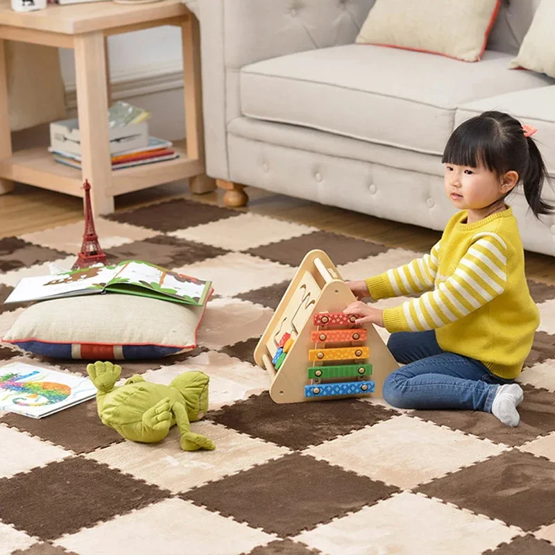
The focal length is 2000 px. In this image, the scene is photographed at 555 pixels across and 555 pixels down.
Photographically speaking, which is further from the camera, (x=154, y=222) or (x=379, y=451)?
(x=154, y=222)

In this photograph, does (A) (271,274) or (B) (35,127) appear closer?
(A) (271,274)

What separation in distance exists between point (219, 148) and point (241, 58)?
34 centimetres

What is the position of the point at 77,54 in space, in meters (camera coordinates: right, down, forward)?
(-0.55, -0.61, 5.49)

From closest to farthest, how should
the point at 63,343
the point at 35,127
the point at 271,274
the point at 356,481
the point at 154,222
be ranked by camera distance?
1. the point at 356,481
2. the point at 63,343
3. the point at 271,274
4. the point at 154,222
5. the point at 35,127

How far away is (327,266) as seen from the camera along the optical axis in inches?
145

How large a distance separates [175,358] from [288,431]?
2.07 feet

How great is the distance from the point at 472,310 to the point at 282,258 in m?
1.65

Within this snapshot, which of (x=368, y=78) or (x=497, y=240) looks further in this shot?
(x=368, y=78)

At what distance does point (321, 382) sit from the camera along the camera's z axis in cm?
346

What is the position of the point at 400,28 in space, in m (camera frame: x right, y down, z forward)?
(0.34, -0.69, 5.54)

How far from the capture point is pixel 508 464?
3.02m

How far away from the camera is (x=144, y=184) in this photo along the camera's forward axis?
5.92 meters

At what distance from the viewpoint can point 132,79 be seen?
7179 millimetres

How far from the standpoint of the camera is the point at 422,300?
338cm

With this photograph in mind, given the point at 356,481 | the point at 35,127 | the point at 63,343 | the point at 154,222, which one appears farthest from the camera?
the point at 35,127

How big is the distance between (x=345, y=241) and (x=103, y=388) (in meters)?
1.94

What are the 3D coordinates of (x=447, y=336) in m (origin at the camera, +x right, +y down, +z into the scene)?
(0.30, 0.10, 3.51)

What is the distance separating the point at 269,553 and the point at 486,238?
93 cm

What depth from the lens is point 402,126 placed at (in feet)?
16.0

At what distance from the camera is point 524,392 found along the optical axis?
3.51 metres

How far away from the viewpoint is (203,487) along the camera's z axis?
291 centimetres

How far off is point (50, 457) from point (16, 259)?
6.43 ft
